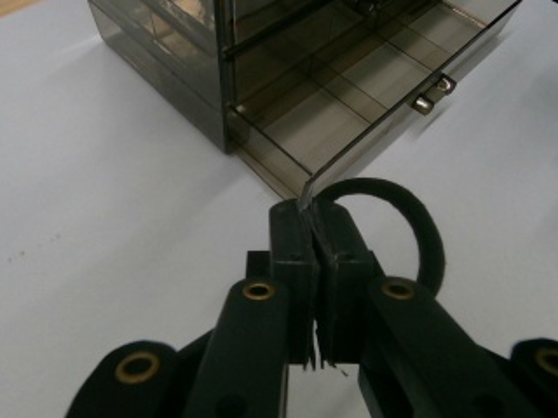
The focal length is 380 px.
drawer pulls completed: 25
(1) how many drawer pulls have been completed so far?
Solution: 25 drawer pulls have been completed.
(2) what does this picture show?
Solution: a black gripper holding a dark loop next to a tinted plastic box with its drawer pulled out.
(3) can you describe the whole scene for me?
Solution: a black two-fingered gripper reaches in from the bottom, with a dark loop at its tips. in front of it, a smoky see-through box sits on a white surface with an open drawer. a bit of wood-coloured surface shows in the top left corner.
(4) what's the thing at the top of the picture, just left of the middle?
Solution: a see-through, smoky plastic drawer box
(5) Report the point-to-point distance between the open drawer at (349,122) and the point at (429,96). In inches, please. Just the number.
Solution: 2.0
